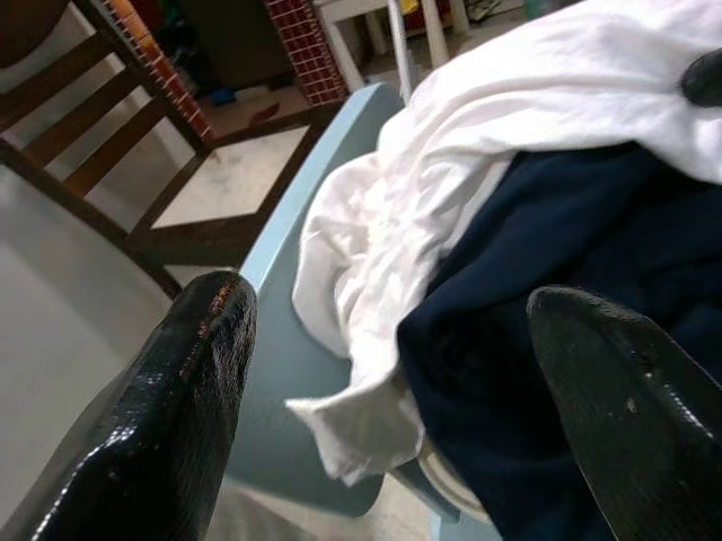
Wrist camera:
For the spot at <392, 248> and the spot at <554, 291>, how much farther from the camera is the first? 190 mm
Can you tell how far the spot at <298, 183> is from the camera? 376 mm
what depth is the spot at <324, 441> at 254 mm
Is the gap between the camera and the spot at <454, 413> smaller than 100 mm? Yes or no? no
